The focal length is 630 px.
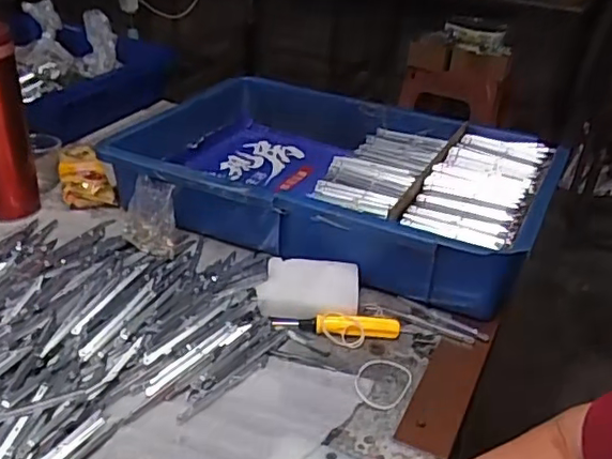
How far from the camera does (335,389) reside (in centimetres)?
44.9

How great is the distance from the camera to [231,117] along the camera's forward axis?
0.808m

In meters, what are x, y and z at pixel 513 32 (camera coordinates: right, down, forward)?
(0.500, -0.474, 1.534)

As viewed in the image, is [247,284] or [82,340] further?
[247,284]

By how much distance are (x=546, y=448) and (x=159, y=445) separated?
0.783 feet

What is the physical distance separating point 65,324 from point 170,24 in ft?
6.637

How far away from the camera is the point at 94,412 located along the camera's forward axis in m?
0.420

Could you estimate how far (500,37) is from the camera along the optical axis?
4.989 ft

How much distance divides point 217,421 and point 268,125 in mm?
477

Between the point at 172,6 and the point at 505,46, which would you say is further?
the point at 172,6

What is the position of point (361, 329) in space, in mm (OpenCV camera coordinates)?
(45, 81, 507)

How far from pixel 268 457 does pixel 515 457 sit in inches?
5.93

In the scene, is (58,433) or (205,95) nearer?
(58,433)

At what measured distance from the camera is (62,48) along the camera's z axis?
36.24 inches

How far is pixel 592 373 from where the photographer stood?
1.422m

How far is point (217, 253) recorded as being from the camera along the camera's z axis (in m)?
0.606

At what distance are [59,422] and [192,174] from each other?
25.9 cm

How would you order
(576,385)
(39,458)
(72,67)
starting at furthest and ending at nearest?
(576,385), (72,67), (39,458)

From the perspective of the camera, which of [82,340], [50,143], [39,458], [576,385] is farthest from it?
[576,385]

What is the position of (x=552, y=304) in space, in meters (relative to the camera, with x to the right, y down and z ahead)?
(0.597, 0.182, 1.506)

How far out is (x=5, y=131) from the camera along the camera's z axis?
61.5 cm

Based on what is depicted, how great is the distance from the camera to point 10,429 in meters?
0.386

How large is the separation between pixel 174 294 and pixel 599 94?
143.3 centimetres
